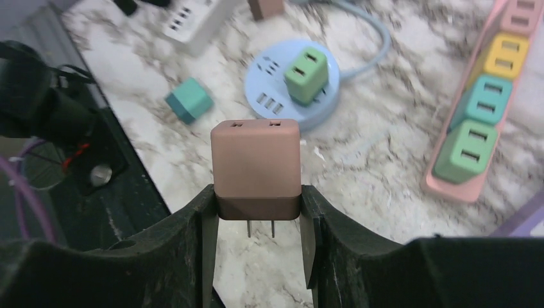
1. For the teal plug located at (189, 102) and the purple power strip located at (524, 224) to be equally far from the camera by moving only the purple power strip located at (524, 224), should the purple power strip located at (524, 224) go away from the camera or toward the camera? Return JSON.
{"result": "away from the camera"}
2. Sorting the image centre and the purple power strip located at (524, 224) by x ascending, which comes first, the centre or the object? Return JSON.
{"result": "the centre"}
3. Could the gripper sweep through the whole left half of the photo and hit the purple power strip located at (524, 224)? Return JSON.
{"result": "no"}
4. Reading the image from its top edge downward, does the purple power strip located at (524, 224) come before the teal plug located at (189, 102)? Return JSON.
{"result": "no"}
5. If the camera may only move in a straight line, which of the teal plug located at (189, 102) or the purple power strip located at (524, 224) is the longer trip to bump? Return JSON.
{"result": "the teal plug"}
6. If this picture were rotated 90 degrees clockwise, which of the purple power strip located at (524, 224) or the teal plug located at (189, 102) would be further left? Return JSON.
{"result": "the purple power strip"}
